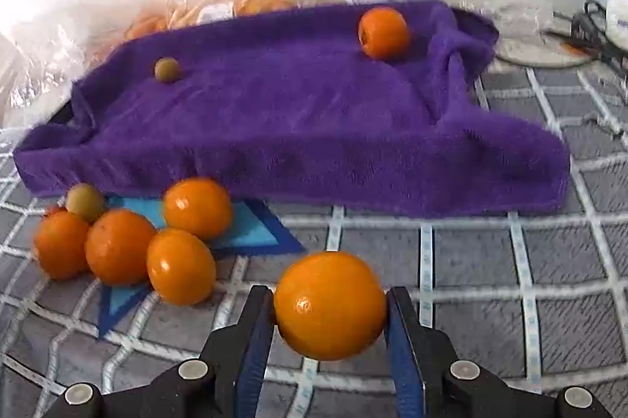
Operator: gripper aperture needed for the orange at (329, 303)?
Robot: 3.1 cm
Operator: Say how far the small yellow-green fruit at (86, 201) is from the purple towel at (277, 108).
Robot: 14.2 cm
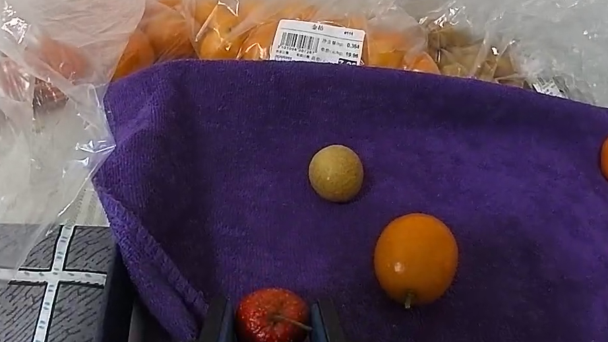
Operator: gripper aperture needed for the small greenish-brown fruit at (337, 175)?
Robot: 2.3 cm
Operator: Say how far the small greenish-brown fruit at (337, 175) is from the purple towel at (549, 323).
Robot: 11.4 cm
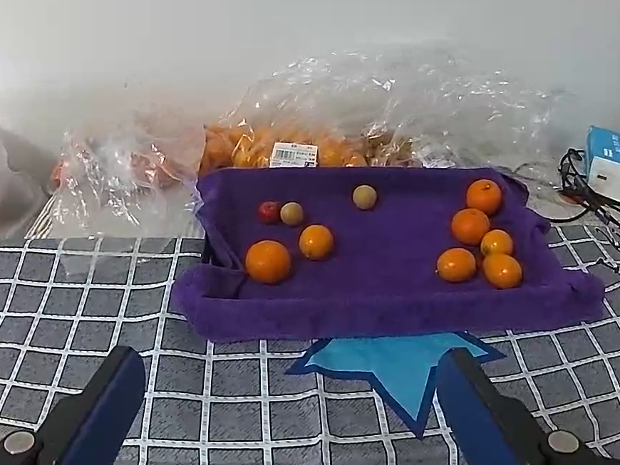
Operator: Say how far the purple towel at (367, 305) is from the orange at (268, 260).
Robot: 9.9 cm
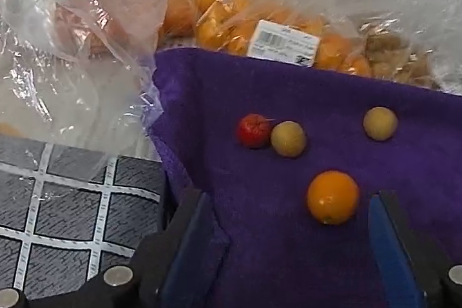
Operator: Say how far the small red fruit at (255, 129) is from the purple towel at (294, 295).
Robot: 11.3 cm
